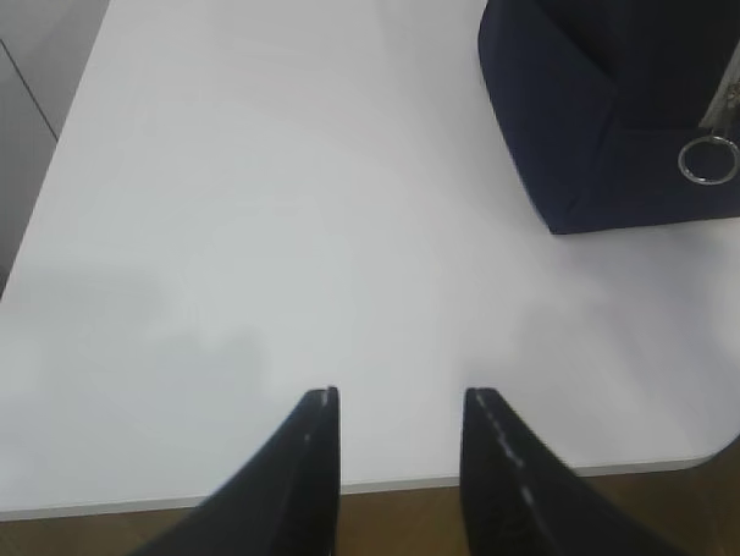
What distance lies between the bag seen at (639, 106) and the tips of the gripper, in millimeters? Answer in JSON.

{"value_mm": 267}

